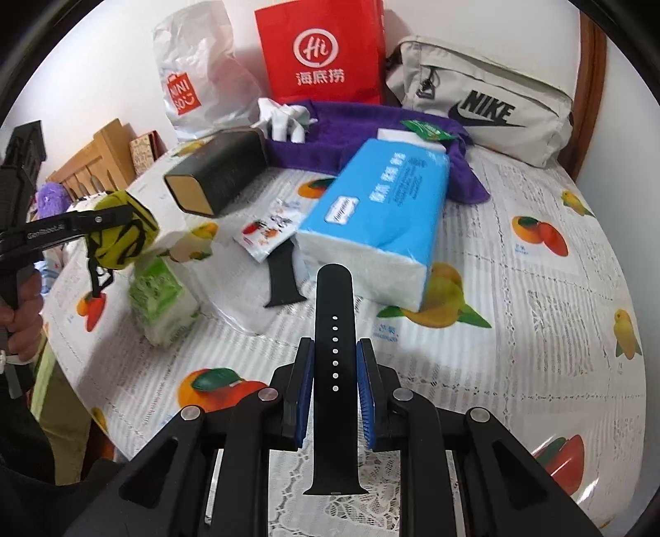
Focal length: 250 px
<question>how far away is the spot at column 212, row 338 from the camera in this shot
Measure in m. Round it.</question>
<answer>Close to 0.18 meters.</answer>
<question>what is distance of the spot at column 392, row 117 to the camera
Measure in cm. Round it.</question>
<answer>About 37 centimeters.</answer>
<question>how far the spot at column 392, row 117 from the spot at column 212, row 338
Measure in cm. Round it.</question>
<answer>~43 centimeters</answer>
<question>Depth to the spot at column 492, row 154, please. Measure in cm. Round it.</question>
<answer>Maybe 33 centimeters.</answer>
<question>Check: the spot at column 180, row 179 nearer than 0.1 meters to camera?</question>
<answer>no</answer>
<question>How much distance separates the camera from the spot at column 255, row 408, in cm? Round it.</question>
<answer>Approximately 7 centimeters.</answer>
